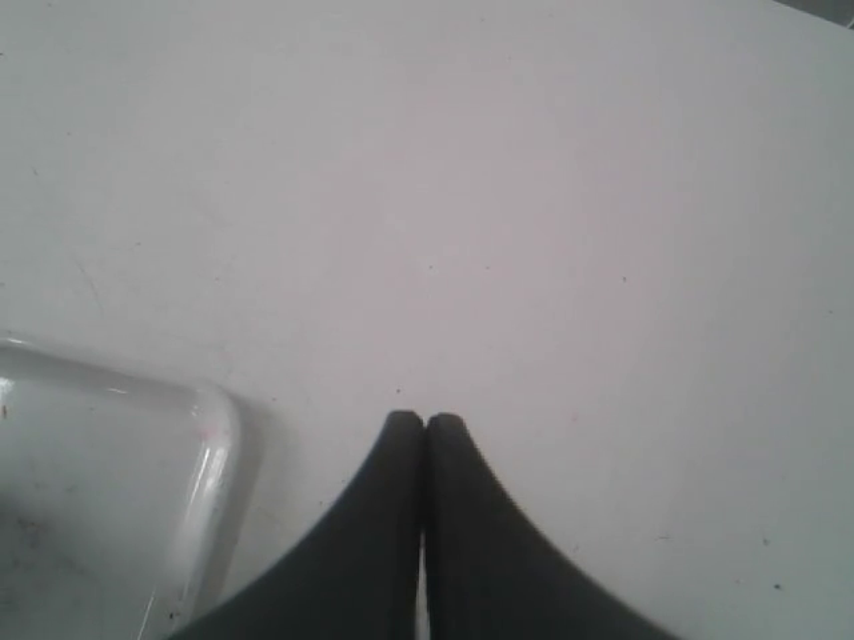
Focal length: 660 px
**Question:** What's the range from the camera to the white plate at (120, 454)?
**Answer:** 0.299 meters

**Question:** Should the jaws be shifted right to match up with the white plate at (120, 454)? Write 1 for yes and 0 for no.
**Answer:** 0

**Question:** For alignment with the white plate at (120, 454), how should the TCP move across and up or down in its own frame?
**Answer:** 0.135 meters left, then 0.101 meters down

